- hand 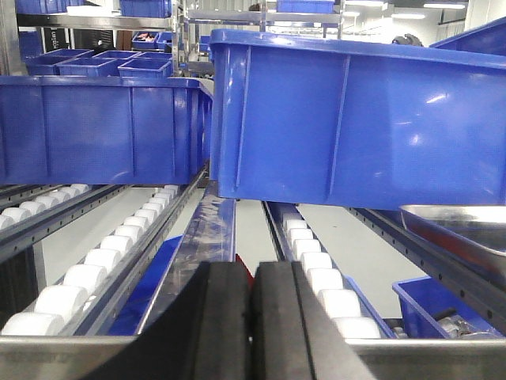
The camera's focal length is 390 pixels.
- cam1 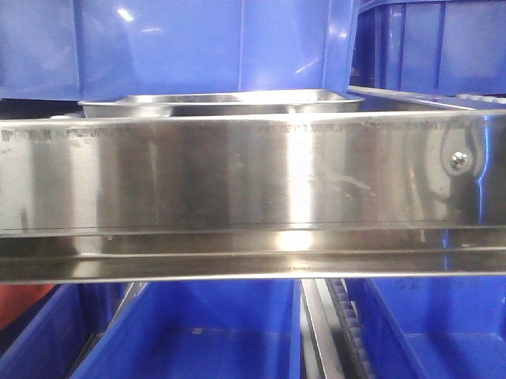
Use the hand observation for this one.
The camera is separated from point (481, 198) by 434 mm.
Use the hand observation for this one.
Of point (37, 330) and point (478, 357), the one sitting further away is point (37, 330).
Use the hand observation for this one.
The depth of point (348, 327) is 237 mm.
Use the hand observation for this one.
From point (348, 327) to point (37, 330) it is 180 mm.
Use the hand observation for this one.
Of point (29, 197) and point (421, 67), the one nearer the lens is point (421, 67).
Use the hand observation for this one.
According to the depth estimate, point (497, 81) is 407 mm from the camera.
